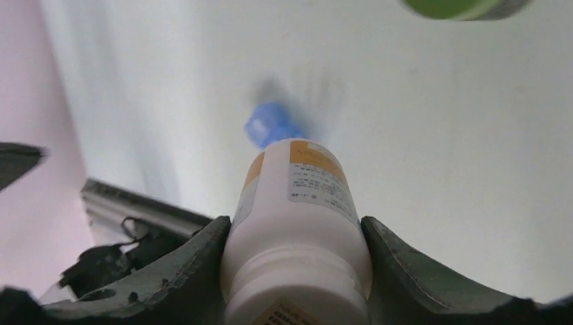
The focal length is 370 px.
What's the depth of the point at x=414, y=151 in this frame? In inches, please.
Answer:
about 11.7 inches
is the point at x=92, y=302 behind the point at x=326, y=28 depth-wise
Answer:
no
Report the depth value at the point at x=344, y=278. In inches, please.
Answer:
about 3.7 inches
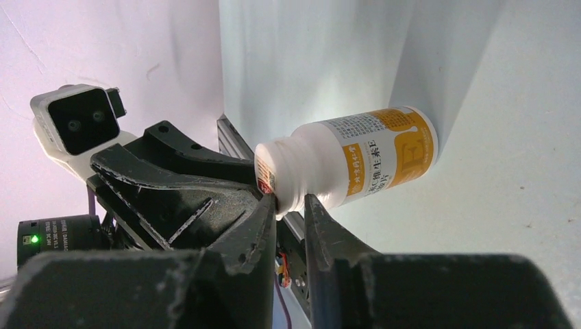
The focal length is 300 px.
What's the depth of the point at x=97, y=105 in this frame? In inches, please.
Answer:
about 8.7 inches
is the point at x=173, y=109 behind the point at x=309, y=55 depth-wise
Answer:
yes
Report the depth value at the point at x=289, y=123. In inches, please.
Answer:
about 13.8 inches
